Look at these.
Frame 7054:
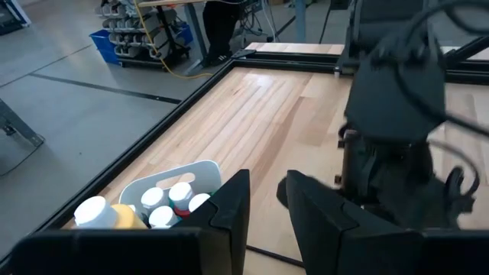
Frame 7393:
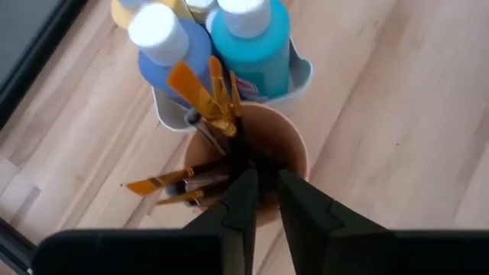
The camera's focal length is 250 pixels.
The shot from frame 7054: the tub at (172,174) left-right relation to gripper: left
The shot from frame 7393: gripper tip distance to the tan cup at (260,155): 5.1 cm
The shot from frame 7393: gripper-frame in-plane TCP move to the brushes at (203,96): 3.1 cm left / 3.4 cm up
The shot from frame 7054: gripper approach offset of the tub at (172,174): 21.8 cm
